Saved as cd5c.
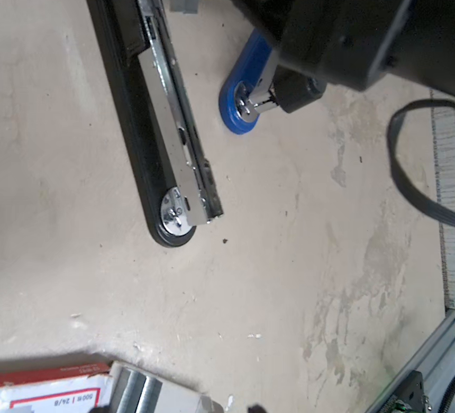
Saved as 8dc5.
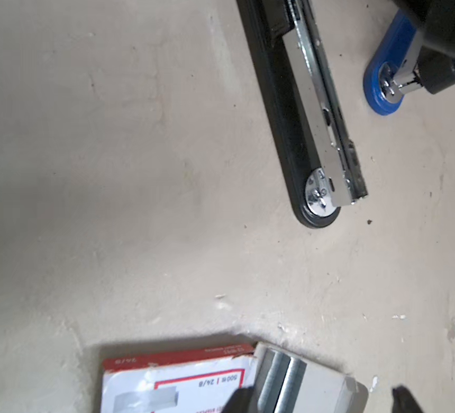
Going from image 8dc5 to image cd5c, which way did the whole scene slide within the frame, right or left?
left
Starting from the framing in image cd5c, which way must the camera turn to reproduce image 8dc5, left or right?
left
